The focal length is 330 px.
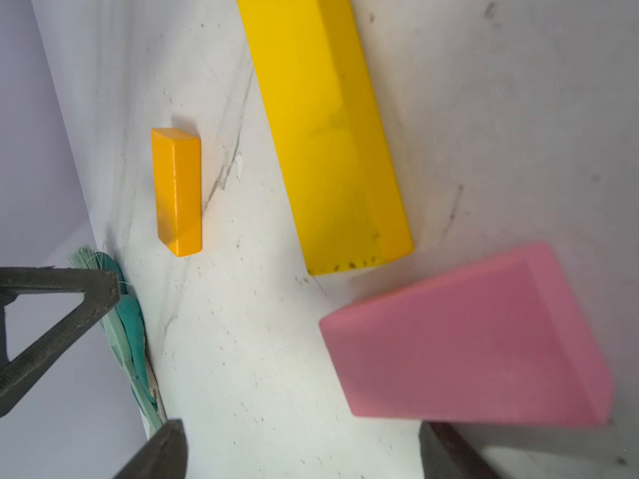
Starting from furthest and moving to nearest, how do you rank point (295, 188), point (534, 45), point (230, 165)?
point (230, 165) → point (295, 188) → point (534, 45)

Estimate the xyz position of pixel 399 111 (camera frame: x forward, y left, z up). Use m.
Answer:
(0.088, -0.020, 0.031)

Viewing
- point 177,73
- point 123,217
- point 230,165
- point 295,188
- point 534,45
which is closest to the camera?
point 534,45

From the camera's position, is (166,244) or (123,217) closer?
(166,244)

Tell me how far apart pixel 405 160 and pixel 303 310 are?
7.1 cm

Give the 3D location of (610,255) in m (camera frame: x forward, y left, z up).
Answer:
(0.064, -0.054, -0.003)

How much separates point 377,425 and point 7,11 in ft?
2.26

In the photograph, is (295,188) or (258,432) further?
(258,432)

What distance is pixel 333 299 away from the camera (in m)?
0.12

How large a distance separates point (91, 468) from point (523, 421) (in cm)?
60.9

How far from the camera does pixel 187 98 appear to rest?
6.67 inches

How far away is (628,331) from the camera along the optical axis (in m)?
0.07

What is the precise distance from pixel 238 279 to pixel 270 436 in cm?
8.1

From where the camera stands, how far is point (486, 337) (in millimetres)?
68

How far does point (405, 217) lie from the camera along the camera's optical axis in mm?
91

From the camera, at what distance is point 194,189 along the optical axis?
17.5 centimetres

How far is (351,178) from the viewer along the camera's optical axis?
0.278 feet

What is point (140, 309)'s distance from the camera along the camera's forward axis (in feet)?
1.08

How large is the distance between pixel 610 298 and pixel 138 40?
0.25m

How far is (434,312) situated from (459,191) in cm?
2.8

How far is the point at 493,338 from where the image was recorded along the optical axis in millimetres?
67

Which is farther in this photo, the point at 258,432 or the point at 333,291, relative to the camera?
the point at 258,432

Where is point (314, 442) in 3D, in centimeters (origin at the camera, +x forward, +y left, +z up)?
(14.6, 0.3, -8.5)
